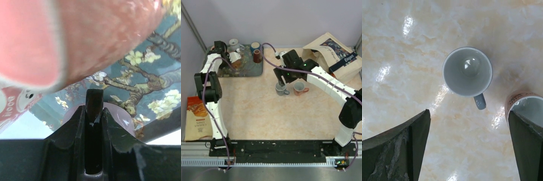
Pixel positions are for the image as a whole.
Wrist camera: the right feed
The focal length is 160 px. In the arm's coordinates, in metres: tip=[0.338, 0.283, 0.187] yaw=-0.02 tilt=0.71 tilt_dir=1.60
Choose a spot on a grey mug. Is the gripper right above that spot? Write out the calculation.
Grey mug: at (467, 71)
Spot straight below the gripper: (472, 97)
Error right in the picture ≈ -0.014 m
Error up in the picture ≈ 0.031 m
Picture right, in the arm's axes = (cos(yaw), sin(yaw)) = (cos(-0.02), sin(-0.02)) = (1.000, -0.020)
Picture up, in the arm's axes = (-sin(yaw), cos(yaw)) = (0.020, 1.000)
Move = error right × picture right + error up × picture up = -0.014 × (1.000, -0.020) + 0.031 × (0.020, 1.000) = (-0.013, 0.031) m
Goal = tip + move = (0.338, 0.283) + (-0.013, 0.031) = (0.325, 0.314) m
Length of the move = √((-0.013)² + 0.031²) = 0.034 m
Lined up (within 0.02 m)? 0.034 ≥ 0.02, so no
